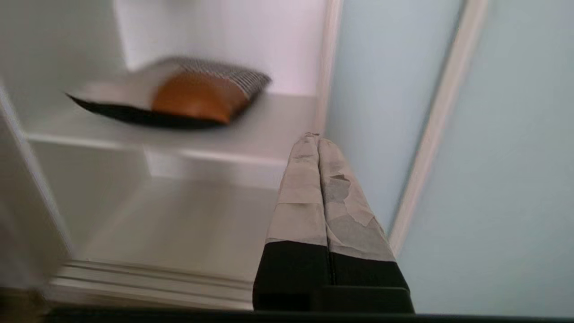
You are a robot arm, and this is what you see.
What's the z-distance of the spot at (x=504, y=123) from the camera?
18.3 in.

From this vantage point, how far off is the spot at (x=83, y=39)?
32.4 in.

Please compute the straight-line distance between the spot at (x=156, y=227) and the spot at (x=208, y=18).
28.3 in.

